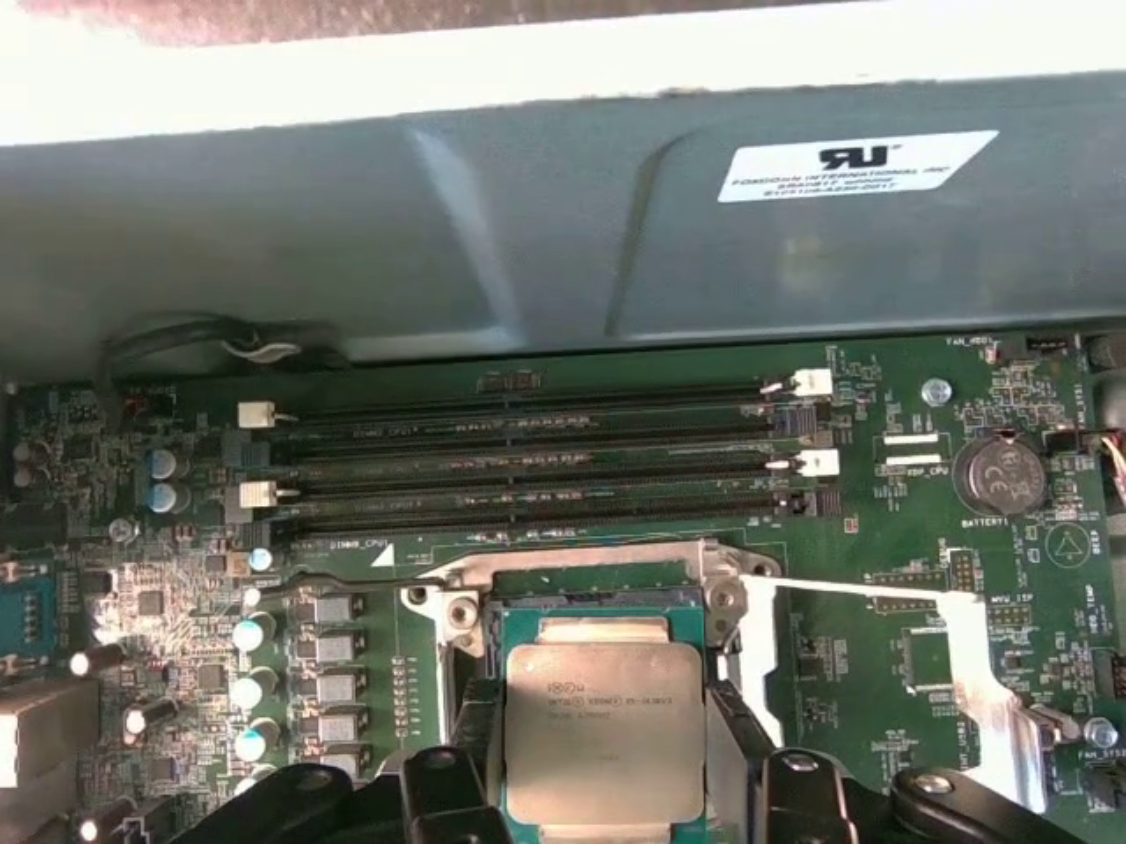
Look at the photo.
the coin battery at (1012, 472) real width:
2.3 cm
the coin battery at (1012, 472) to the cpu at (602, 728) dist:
12.9 cm
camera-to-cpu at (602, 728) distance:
14.7 cm
